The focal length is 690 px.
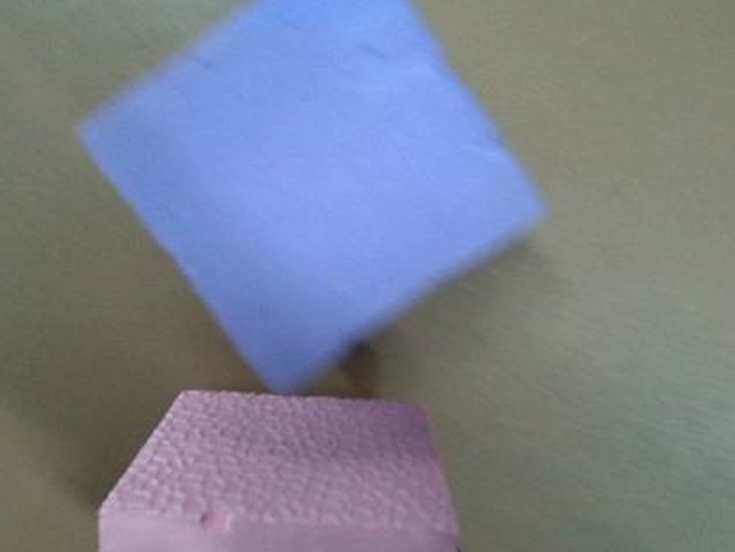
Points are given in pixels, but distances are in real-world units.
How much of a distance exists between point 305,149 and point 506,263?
0.267 ft

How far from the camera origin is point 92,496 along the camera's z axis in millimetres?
189

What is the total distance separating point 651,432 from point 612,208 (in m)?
0.063

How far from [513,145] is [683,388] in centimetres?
8.1

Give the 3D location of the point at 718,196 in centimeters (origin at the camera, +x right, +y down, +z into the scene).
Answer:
(8.9, -2.0, 17.9)

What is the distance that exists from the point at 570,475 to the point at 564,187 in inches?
3.13

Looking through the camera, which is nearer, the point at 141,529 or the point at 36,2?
the point at 141,529

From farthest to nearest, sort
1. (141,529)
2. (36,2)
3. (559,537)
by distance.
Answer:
(559,537), (36,2), (141,529)

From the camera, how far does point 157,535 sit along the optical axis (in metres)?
0.108

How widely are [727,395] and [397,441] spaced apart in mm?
104

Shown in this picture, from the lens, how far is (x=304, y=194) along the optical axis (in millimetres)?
118

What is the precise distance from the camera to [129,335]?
18.2 centimetres

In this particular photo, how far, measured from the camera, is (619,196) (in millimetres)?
179

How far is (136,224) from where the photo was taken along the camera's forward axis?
0.177 m

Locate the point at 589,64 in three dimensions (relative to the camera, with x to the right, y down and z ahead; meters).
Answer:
(0.055, -0.052, 0.173)

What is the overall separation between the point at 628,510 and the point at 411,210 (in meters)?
0.126

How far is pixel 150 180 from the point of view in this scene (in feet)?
0.384

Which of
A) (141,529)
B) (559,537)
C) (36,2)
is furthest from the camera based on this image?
(559,537)

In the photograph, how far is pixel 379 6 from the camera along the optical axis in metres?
0.113

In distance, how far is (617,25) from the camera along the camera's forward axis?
0.562 feet

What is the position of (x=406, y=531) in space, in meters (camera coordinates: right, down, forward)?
(0.006, 0.041, 0.108)

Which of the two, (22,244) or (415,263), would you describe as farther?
(22,244)
